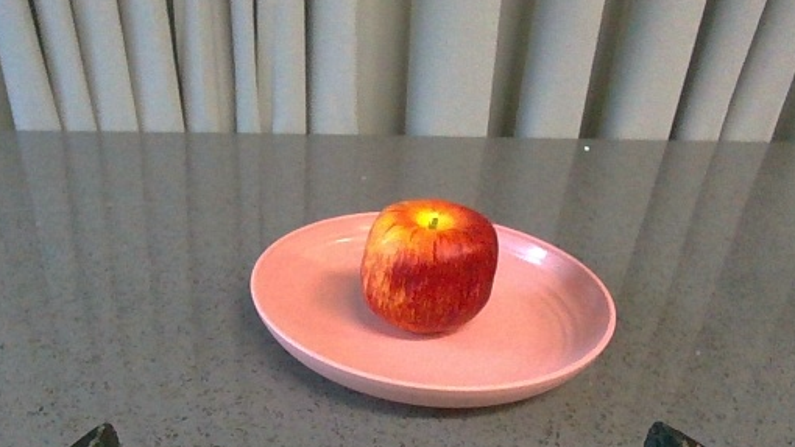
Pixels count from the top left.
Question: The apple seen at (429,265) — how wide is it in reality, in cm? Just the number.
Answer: 6.7

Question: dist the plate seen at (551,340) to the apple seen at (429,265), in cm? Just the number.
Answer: 8.6

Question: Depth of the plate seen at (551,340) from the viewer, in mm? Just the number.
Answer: 330

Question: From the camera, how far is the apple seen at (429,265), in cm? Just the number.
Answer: 29.9

